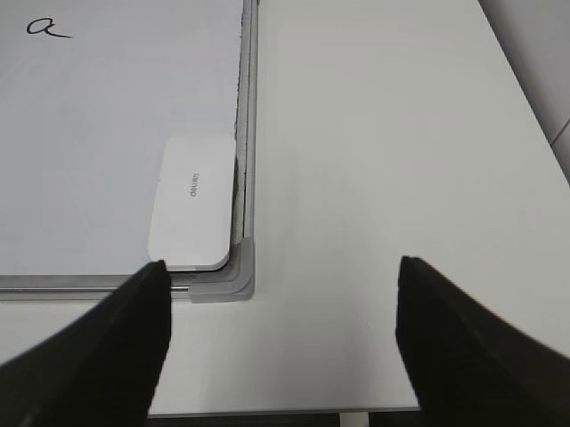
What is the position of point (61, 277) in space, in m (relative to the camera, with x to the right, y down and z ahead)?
(-0.171, 0.061, 0.333)

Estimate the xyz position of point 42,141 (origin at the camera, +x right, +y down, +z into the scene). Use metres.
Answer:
(-0.231, -0.052, 0.416)

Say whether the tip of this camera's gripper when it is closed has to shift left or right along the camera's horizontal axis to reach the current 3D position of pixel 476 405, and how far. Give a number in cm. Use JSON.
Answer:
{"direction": "right", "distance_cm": 3.4}

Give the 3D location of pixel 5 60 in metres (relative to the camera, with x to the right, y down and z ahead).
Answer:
(-0.310, -0.152, 0.485)

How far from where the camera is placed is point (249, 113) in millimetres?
441

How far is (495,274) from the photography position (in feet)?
1.140

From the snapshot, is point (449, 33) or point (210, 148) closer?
point (210, 148)

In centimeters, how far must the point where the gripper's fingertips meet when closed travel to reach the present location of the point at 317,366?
20.8

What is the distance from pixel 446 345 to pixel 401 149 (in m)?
0.353

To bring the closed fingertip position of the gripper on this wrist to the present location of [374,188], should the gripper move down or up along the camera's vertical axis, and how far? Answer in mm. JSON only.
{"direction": "up", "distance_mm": 34}

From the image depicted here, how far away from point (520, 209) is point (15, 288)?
0.412 metres

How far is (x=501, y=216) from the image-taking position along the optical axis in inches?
14.96

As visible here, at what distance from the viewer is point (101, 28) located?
0.522 m

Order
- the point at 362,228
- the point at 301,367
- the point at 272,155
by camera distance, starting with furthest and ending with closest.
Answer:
1. the point at 272,155
2. the point at 362,228
3. the point at 301,367

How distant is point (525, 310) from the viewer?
0.330m

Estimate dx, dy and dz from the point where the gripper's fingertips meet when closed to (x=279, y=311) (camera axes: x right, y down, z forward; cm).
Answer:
(-0.5, 6.1, 20.8)

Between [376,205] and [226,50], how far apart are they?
0.833 feet

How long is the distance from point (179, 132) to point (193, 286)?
0.545ft

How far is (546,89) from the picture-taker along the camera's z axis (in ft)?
1.557

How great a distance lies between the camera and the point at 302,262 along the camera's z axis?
0.352 metres

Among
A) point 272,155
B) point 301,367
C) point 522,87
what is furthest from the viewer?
point 522,87

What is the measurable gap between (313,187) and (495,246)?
0.159 metres

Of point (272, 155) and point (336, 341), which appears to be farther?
point (272, 155)

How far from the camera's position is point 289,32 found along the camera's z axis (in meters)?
0.535

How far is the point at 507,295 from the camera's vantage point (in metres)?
0.337

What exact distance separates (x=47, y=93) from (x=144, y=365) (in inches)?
17.28

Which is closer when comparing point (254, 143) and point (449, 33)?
point (254, 143)
